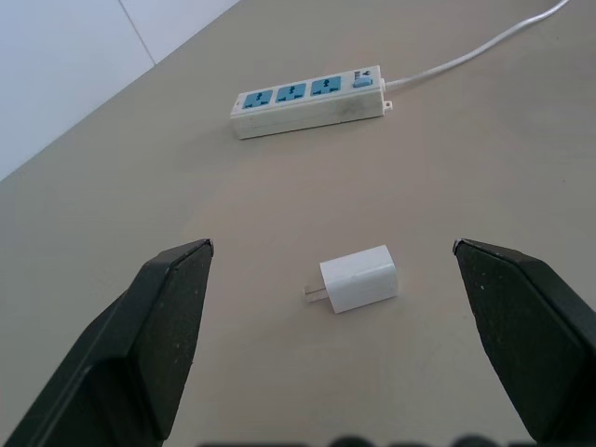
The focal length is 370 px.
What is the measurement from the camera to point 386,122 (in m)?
0.38

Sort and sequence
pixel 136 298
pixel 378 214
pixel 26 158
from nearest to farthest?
pixel 136 298 → pixel 378 214 → pixel 26 158

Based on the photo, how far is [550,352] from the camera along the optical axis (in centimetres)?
6.5

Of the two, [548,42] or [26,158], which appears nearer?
[548,42]

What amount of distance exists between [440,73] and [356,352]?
1.128 ft

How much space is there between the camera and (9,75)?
52.0 centimetres

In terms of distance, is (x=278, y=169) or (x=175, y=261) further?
(x=278, y=169)

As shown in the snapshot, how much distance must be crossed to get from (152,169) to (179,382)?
42.2cm

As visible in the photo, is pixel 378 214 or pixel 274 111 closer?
pixel 378 214

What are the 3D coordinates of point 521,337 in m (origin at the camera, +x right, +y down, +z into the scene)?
(0.045, 0.023, 0.073)

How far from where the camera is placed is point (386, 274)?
0.764 ft

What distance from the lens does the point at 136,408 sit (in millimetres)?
63

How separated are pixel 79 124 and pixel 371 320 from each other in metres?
0.62

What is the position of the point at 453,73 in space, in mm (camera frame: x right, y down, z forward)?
(178, -173, 411)

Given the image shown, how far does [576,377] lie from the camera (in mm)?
59

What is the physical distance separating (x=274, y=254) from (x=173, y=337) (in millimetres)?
228

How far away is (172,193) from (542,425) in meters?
0.39

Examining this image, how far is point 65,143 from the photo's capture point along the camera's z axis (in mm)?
591

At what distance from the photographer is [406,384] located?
0.20 m

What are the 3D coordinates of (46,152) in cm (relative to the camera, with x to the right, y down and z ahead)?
(-41.0, -11.8, 58.8)

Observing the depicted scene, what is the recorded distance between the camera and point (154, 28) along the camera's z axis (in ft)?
2.22

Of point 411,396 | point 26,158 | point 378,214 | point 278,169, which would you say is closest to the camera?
point 411,396

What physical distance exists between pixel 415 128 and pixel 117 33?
21.97 inches
